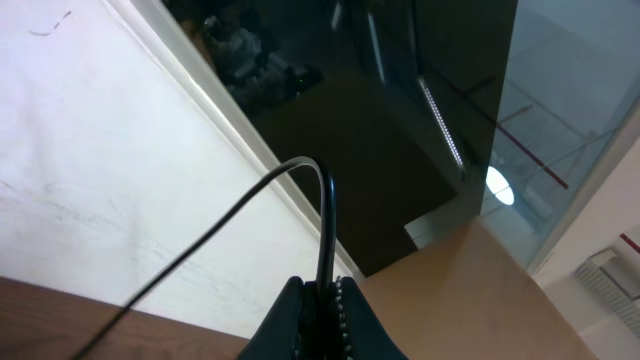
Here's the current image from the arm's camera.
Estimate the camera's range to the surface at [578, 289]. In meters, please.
2.697 m.
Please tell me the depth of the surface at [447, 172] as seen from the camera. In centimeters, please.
Somewhere near 85.5 cm.
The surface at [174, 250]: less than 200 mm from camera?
Nope.
